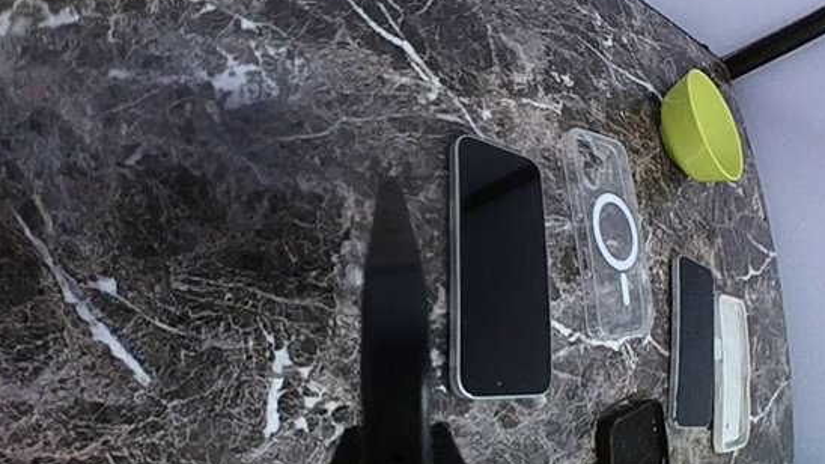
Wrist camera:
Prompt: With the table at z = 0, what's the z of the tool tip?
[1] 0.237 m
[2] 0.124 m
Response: [2]

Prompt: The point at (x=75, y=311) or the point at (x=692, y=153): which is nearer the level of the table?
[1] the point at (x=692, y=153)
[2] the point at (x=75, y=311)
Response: [2]

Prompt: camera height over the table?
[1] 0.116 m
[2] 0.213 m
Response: [2]

